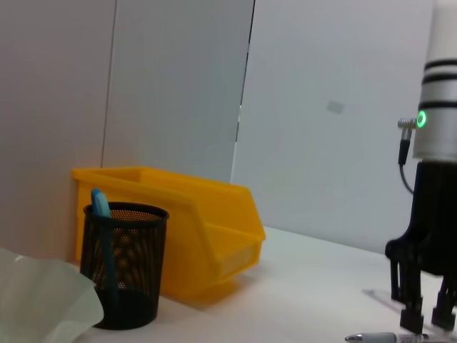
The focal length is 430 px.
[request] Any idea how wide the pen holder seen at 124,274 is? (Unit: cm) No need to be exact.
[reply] approximately 8 cm
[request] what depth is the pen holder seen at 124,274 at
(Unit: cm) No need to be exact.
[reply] approximately 41 cm
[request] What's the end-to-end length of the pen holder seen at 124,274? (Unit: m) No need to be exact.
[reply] approximately 0.13 m
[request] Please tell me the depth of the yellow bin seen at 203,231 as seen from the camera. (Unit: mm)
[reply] approximately 465 mm
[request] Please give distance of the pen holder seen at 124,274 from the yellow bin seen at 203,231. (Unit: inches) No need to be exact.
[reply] approximately 4 in
